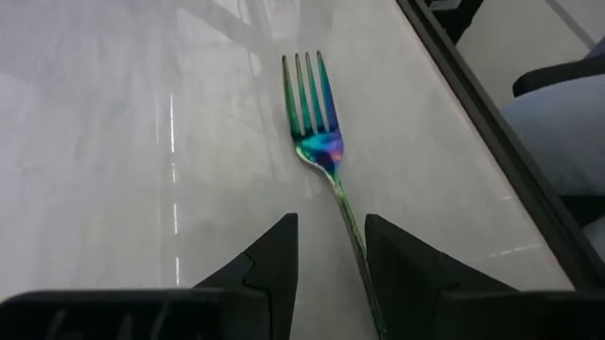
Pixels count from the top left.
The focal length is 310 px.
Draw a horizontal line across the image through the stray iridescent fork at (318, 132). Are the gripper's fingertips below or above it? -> below
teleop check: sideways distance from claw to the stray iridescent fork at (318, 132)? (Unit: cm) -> left by 0.5 centimetres
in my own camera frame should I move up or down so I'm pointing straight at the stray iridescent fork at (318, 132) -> up
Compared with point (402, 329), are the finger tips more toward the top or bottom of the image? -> top
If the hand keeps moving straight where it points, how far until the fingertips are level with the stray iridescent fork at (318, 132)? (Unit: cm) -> 3.4 centimetres
